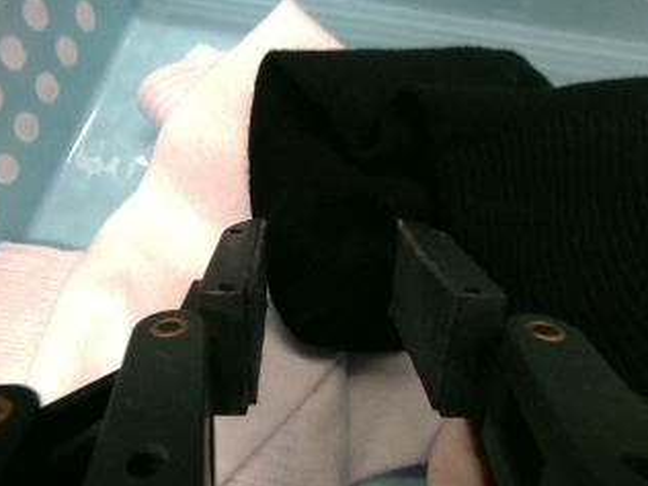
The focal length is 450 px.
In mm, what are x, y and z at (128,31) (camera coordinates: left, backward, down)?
(75, -166, -81)

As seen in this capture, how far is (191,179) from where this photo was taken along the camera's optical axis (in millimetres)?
125

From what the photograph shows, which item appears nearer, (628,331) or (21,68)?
(628,331)

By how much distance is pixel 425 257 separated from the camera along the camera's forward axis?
83 mm

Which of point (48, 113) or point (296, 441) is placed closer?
point (296, 441)

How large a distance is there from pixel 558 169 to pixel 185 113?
0.315ft

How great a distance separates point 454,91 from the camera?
0.099 metres

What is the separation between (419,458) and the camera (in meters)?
0.117

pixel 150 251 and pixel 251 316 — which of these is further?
pixel 150 251

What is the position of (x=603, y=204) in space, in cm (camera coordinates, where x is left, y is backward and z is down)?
(-5.8, -9.6, -0.8)

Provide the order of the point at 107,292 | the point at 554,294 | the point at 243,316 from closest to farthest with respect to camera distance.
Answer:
the point at 243,316 < the point at 554,294 < the point at 107,292

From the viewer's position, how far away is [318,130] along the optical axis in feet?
0.339

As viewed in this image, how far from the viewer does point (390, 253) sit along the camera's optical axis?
0.098 m

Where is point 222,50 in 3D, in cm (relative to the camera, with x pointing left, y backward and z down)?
(3.8, -16.4, -7.2)

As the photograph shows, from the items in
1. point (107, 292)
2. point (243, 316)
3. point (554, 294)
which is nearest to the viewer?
point (243, 316)

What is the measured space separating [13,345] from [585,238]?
0.482 feet

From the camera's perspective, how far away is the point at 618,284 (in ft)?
0.303

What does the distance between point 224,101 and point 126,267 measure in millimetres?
55

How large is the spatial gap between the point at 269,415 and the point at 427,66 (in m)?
0.090

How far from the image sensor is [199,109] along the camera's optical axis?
0.413 feet

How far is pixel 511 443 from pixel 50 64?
0.159 meters

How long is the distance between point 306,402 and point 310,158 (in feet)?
0.182

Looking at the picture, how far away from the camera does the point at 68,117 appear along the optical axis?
0.147 meters
